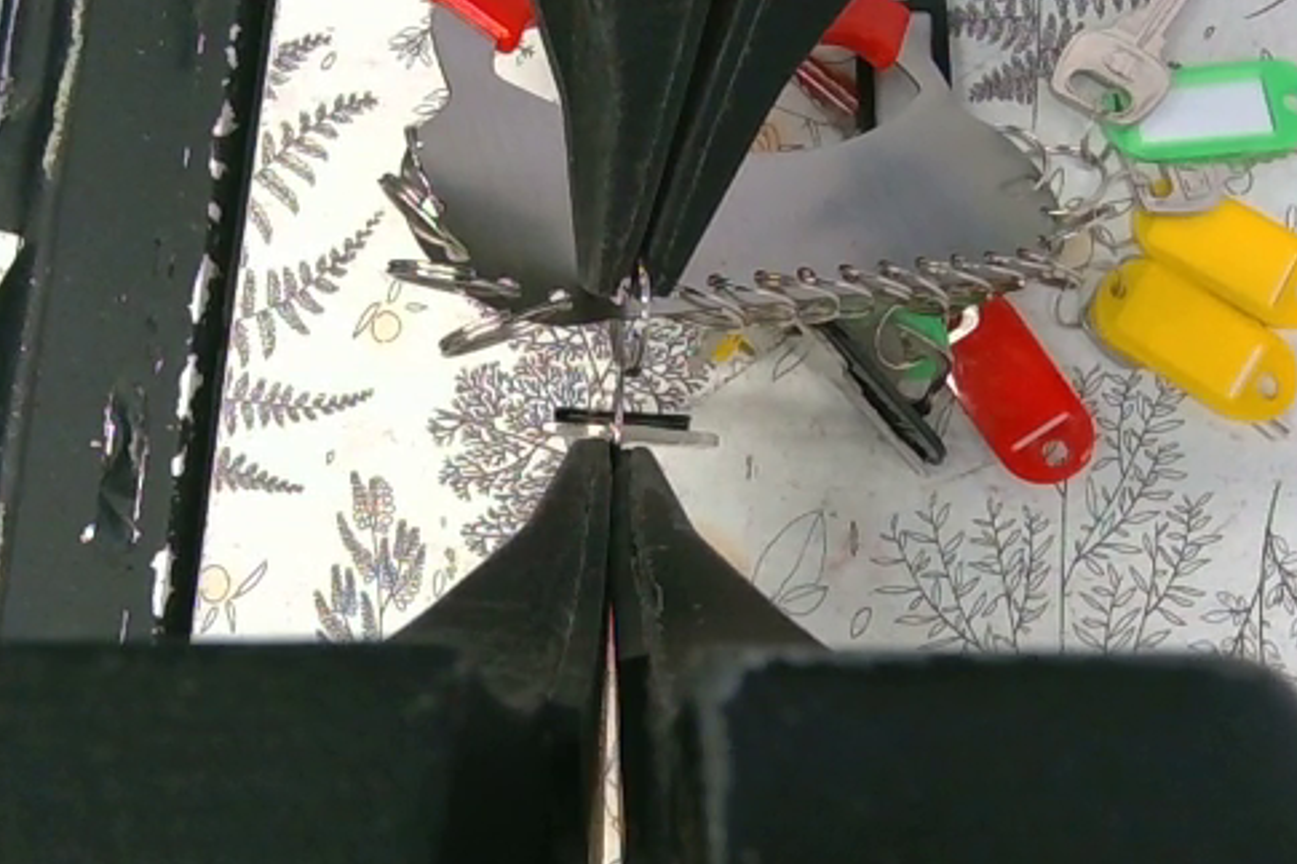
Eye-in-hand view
Prompt: Does the left side of the frame lie nearer to the green tag seen at (1236, 108) than the right side does?
Response: no

Prompt: In the camera's image, would moving the green tag seen at (1236, 108) straight to the right head it toward the red tag seen at (1017, 397)?
Response: no

Prompt: Which direction, right or left, would a camera pan that heads away from the red tag seen at (1017, 397)?
Response: left

